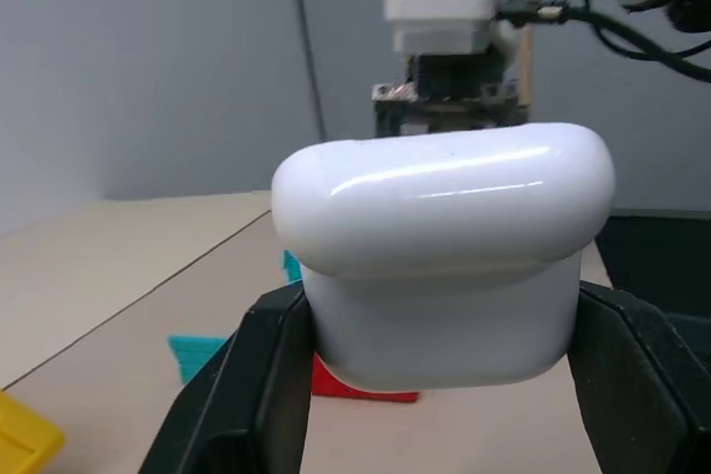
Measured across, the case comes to 5 cm.
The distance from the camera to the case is 7 cm.
